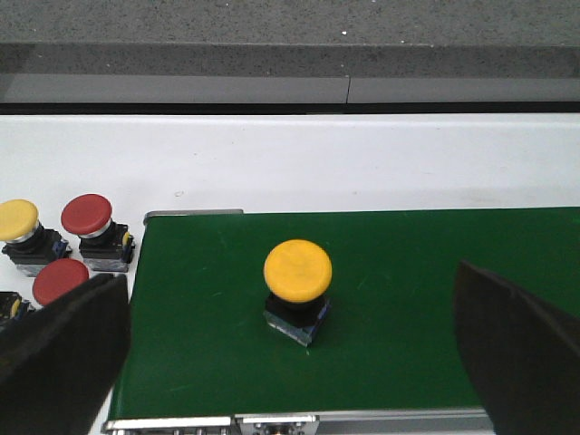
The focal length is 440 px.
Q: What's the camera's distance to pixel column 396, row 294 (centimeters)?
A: 31
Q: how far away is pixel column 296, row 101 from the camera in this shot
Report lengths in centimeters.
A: 52
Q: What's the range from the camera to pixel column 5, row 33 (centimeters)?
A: 45
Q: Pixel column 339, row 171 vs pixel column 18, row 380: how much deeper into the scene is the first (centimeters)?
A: 40
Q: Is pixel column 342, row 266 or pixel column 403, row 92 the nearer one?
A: pixel column 342, row 266
